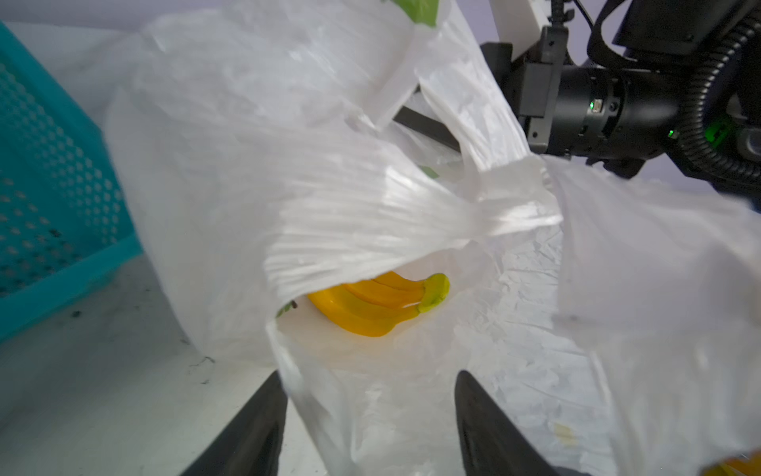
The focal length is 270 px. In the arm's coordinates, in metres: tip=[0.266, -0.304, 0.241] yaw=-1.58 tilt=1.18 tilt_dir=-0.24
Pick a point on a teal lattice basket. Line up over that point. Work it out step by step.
Teal lattice basket: at (67, 233)
Spot straight below the gripper: (254, 433)
Offset right in the image ≈ -0.198 m
Offset up in the image ≈ 0.133 m
Image right, in the arm's axes = (cos(yaw), sin(yaw)) = (cos(-1.58), sin(-1.58)) = (-0.009, -1.000)
Image up, in the arm's axes = (-sin(yaw), cos(yaw)) = (1.000, -0.009)
Move = offset right × image right + offset up × image up = -0.198 × (-0.009, -1.000) + 0.133 × (1.000, -0.009) = (0.135, 0.197) m
Target = tip + move = (0.266, -0.304) + (0.135, 0.197) = (0.401, -0.107) m
Length of the move = √(0.135² + 0.197²) = 0.239 m
Lined up before the move (within 0.02 m)? 0.239 ≥ 0.02, so no
